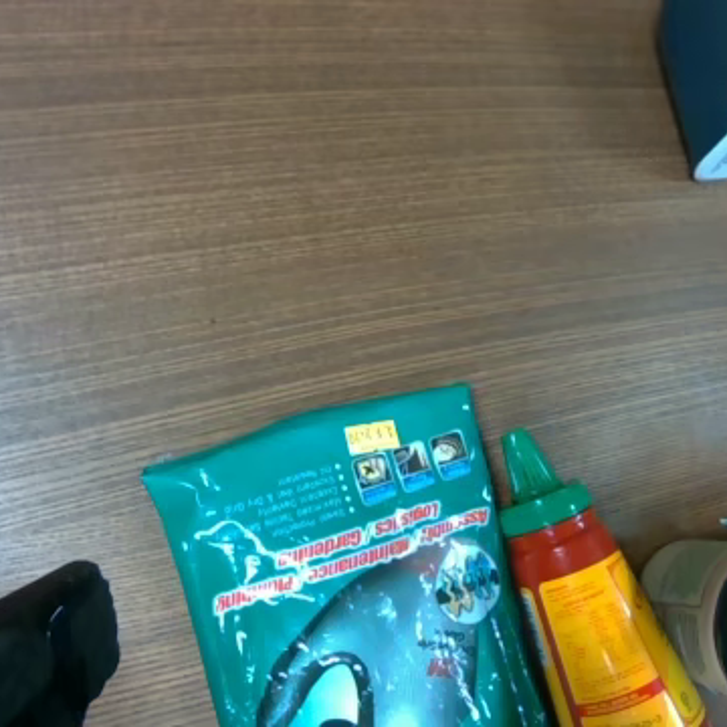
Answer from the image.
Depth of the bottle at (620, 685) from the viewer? around 25.2 centimeters
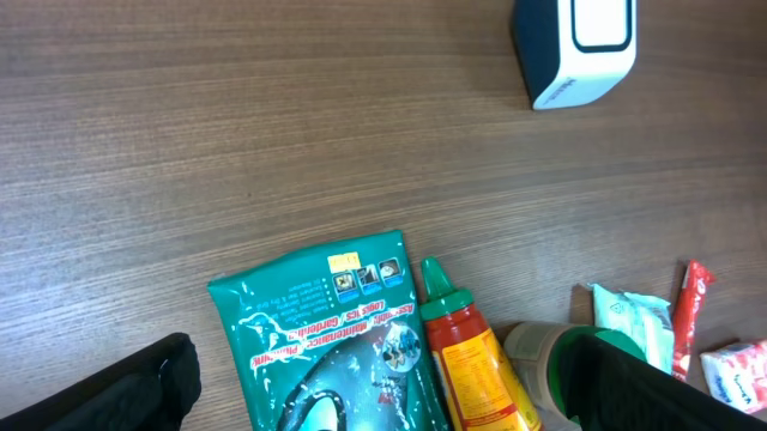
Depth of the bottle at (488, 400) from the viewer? around 25.5 centimeters
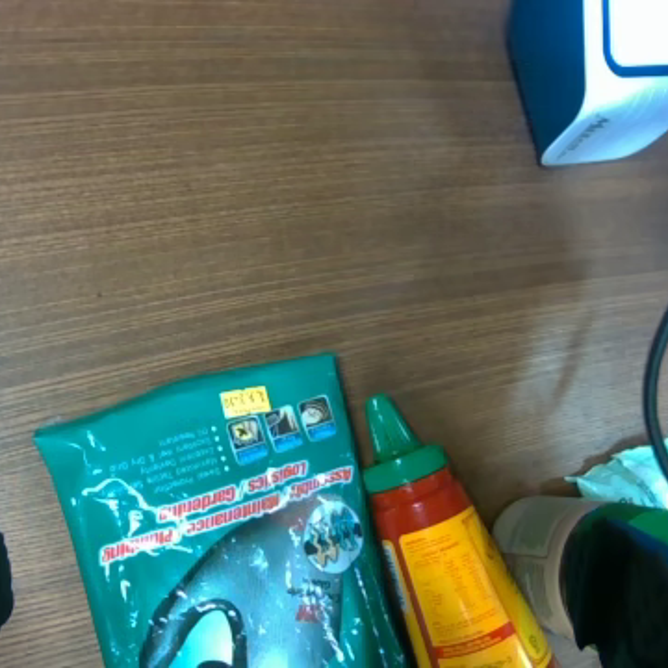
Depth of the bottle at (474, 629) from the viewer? around 25.3 centimeters
